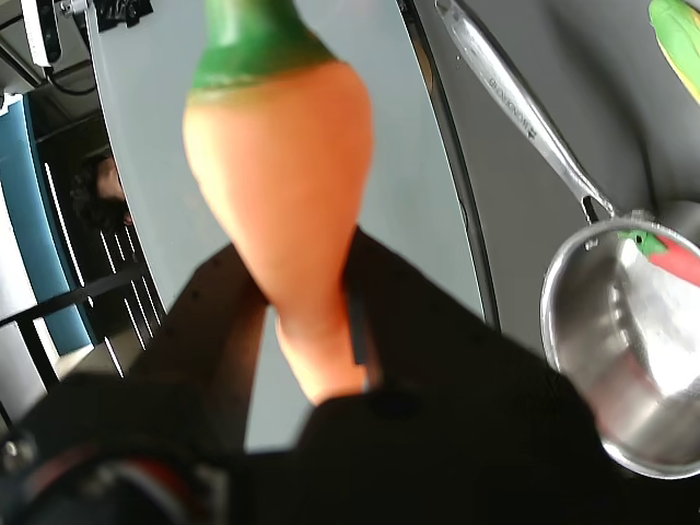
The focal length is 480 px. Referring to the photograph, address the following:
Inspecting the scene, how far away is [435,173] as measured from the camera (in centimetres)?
57.7

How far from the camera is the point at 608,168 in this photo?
36.4cm

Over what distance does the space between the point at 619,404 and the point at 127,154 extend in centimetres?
58.2

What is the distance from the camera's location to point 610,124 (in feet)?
1.109

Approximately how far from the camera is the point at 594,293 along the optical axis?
1.218ft

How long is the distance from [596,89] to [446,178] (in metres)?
0.264

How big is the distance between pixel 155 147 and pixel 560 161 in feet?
1.399

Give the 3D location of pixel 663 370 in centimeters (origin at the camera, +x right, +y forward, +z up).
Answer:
(29.9, 33.6, -9.6)

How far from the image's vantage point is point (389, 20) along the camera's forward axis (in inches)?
20.47

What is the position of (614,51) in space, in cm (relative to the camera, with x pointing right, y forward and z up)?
(22.9, 29.8, 17.8)

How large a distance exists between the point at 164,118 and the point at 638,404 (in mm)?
580

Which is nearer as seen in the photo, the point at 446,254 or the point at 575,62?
the point at 575,62

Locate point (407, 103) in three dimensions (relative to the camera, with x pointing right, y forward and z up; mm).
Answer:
(85, 556, 202)

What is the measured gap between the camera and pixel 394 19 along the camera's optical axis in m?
0.519

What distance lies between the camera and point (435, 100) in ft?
1.807

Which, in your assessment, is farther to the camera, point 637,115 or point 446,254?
point 446,254

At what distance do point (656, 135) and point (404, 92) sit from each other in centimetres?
33.1

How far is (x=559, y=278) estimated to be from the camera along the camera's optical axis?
34.6 cm

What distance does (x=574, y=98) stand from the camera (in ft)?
1.195

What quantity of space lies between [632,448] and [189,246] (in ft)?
1.688

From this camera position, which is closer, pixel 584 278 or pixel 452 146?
pixel 584 278
